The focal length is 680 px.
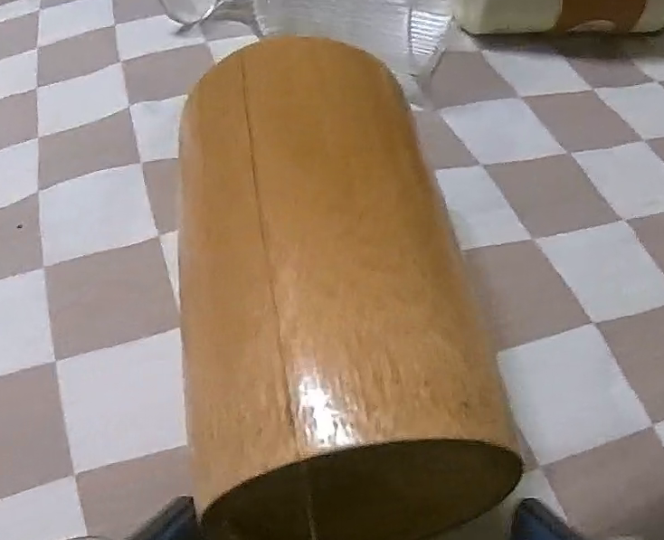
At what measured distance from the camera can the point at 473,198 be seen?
230mm

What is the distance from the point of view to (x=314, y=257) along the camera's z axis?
130 mm

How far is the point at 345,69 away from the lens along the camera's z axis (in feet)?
0.554

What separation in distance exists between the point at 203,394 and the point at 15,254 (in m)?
0.123

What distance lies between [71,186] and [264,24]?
0.101m

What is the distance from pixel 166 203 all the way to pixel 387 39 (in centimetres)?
10.6

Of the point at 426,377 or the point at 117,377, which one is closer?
the point at 426,377

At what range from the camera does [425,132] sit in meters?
0.252

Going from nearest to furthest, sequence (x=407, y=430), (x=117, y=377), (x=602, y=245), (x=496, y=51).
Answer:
(x=407, y=430), (x=117, y=377), (x=602, y=245), (x=496, y=51)

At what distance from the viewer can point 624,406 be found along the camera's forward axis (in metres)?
0.180

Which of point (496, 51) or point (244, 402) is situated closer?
point (244, 402)

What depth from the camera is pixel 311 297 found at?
0.406 ft

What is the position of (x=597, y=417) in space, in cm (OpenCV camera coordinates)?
(7.5, 4.1, 17.7)

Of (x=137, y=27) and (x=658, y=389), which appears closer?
(x=658, y=389)

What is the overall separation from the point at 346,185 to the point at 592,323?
0.101 metres

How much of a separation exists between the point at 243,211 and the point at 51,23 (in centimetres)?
23.7

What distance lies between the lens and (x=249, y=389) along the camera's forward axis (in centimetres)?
11.7

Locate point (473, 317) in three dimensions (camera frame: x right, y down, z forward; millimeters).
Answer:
(29, 9, 134)

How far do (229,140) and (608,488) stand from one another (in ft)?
0.436

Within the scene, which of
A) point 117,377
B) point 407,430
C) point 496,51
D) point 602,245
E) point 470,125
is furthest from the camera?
point 496,51

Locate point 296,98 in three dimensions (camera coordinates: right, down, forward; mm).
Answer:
(-9, -42, 159)

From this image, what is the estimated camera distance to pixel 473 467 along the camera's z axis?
0.118 metres

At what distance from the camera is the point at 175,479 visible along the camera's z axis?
0.163 metres
